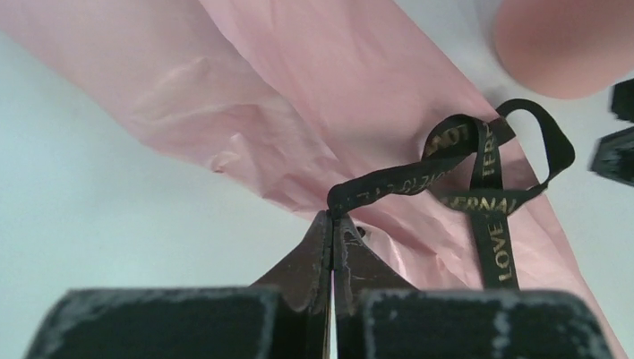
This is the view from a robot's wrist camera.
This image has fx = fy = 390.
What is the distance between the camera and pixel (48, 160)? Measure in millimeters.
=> 312 millimeters
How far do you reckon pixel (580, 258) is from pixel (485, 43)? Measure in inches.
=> 8.2 inches
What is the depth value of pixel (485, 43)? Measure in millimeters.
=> 349 millimeters
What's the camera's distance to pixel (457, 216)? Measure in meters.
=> 0.224 meters
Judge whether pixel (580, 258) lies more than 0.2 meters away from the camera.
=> yes
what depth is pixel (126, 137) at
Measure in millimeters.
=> 318 millimeters
